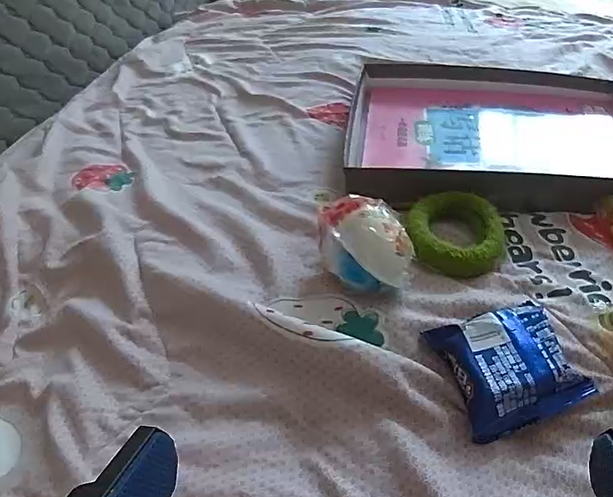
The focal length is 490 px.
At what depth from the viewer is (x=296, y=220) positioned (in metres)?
0.369

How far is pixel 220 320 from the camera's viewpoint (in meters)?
0.282

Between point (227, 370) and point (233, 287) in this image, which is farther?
point (233, 287)

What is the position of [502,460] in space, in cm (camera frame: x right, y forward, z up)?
(8.9, 20.2, -9.9)

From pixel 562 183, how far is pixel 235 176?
0.272 m

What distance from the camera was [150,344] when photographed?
0.924ft

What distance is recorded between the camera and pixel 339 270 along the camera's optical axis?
0.952 ft

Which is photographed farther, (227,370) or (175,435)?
(227,370)

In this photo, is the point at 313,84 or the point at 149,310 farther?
the point at 313,84

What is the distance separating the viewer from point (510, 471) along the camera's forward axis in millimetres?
196

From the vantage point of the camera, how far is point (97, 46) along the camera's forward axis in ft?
2.610

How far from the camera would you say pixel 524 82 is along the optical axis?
1.687 feet

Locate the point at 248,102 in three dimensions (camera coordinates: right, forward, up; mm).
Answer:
(-71, 558, 170)

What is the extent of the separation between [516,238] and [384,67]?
0.950 feet

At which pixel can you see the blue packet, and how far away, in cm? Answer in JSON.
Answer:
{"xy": [503, 368], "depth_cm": 22.2}

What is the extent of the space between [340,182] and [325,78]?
0.225 meters

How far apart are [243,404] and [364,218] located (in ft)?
0.412

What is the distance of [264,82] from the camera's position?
1.939 ft
